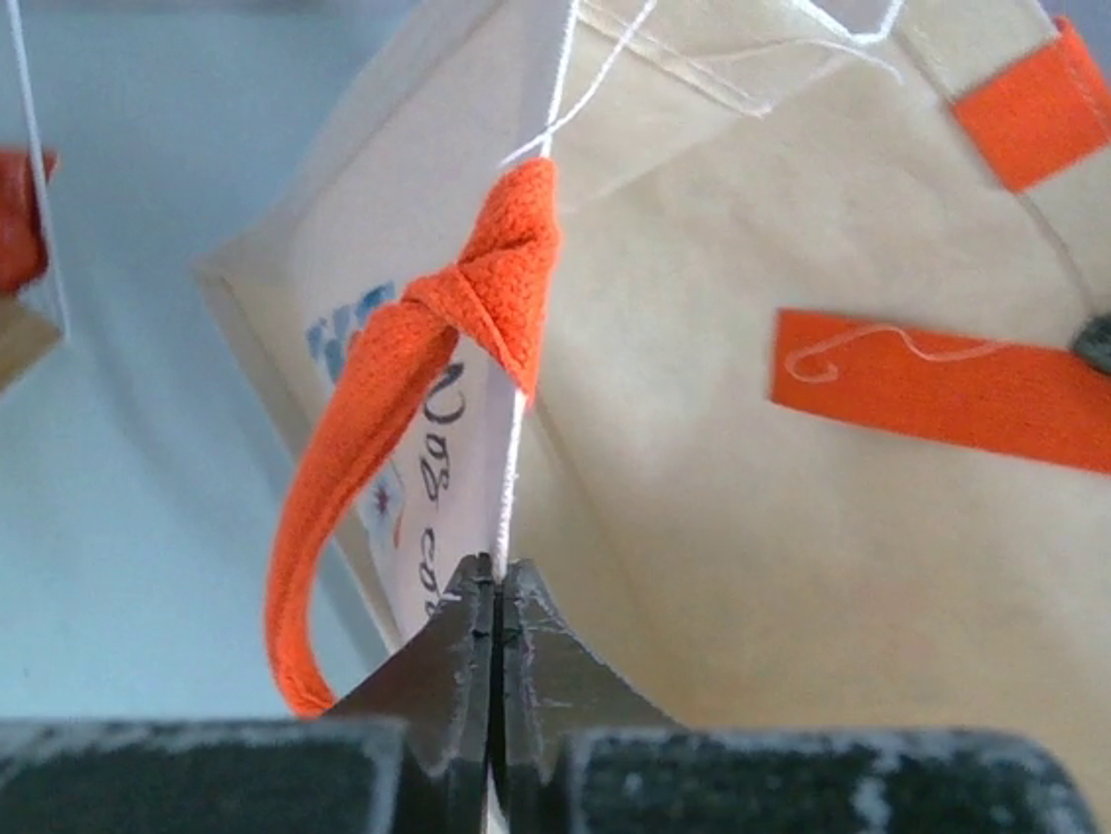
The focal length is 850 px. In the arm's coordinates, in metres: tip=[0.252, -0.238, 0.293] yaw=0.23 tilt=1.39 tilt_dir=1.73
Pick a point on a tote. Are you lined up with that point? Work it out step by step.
Tote: at (681, 325)
Going straight down, the gripper lands at: (287, 801)
Gap right in the picture ≈ 0.107 m
Gap up in the picture ≈ 0.154 m
Picture right, in the arm's axes = (cos(yaw), sin(yaw)) = (cos(0.23), sin(0.23)) = (0.974, 0.228)
Picture up, in the arm's axes = (-sin(yaw), cos(yaw)) = (-0.228, 0.974)
Move = gap right * picture right + gap up * picture up = 0.107 * (0.974, 0.228) + 0.154 * (-0.228, 0.974) = (0.069, 0.174) m
New position = tip + move = (0.252, -0.238) + (0.069, 0.174) = (0.321, -0.064) m
Length of the move = sqrt(0.069^2 + 0.174^2) = 0.187 m
Lined up (within 0.02 m)? 0.187 >= 0.02, so no
